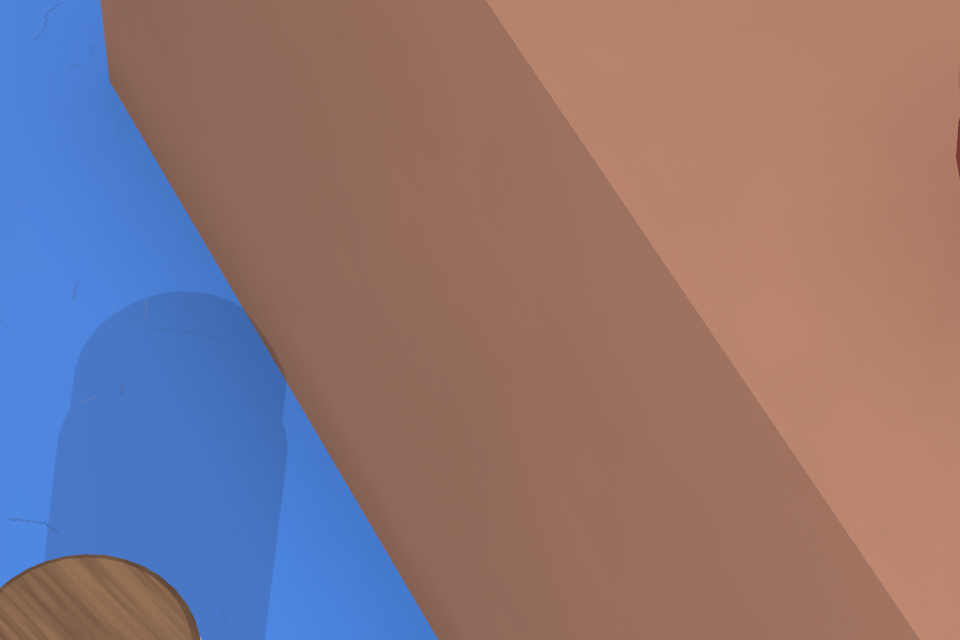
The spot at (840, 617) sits 24 inches from the camera.
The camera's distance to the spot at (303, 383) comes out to 37 inches.
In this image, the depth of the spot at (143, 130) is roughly 40 inches.
